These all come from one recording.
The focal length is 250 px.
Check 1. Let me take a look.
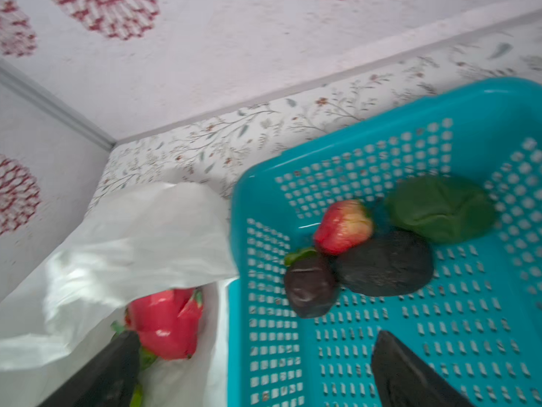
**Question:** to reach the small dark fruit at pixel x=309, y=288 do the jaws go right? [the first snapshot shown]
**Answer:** Yep

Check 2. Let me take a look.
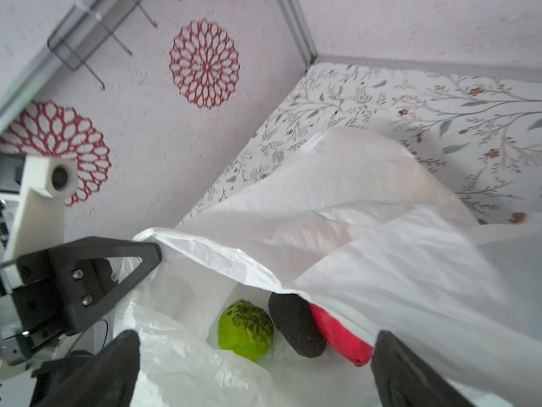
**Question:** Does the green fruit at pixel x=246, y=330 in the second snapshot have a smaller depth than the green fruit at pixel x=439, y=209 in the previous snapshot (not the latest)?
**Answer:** Nope

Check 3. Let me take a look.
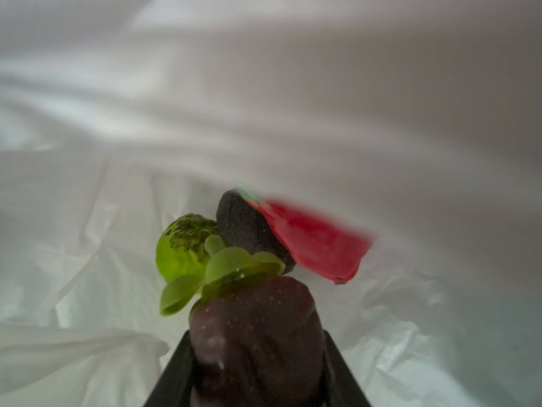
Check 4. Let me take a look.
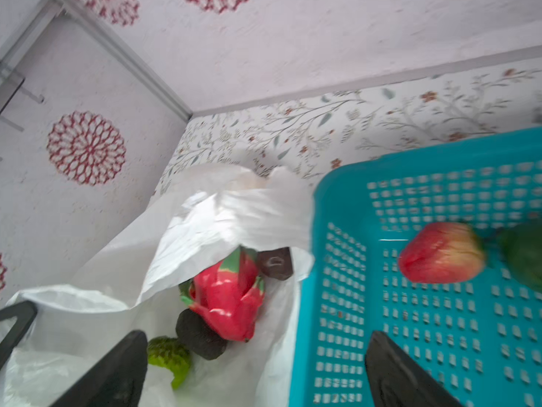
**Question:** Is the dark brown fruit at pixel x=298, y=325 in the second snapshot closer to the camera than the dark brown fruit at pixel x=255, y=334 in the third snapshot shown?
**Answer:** Nope

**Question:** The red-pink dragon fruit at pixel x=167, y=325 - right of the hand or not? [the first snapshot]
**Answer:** Nope

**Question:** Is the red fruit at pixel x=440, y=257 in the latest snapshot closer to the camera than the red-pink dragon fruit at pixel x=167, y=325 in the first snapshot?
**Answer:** Yep

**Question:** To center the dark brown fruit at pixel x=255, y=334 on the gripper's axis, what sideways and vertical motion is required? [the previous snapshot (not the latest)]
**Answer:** 0.0 centimeters right; 2.0 centimeters up

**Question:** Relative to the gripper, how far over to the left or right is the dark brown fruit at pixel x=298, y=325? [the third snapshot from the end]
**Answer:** 5.0 centimeters right

